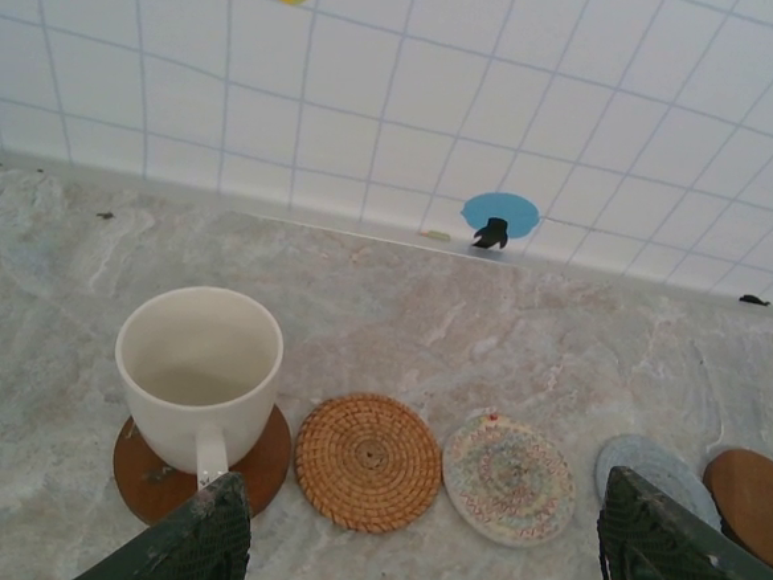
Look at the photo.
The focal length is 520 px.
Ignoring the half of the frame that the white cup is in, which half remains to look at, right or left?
right
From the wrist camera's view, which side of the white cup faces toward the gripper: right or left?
right
